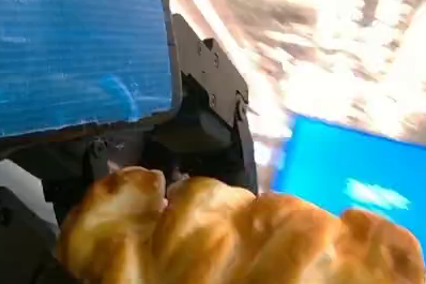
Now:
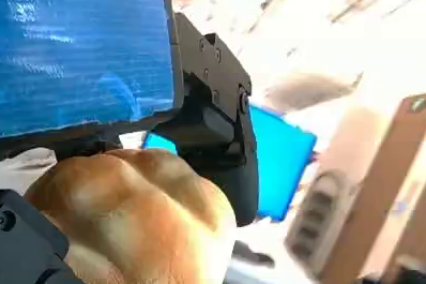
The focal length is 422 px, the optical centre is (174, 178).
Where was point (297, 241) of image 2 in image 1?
out of view
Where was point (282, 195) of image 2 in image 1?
out of view
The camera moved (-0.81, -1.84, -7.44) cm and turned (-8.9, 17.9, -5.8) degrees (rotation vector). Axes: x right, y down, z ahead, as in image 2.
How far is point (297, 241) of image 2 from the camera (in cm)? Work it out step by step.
In image 1: out of view, so can't triangulate
Depth ~ 417.2 cm
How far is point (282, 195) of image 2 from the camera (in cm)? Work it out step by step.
In image 1: out of view, so can't triangulate
Depth ~ 135.3 cm
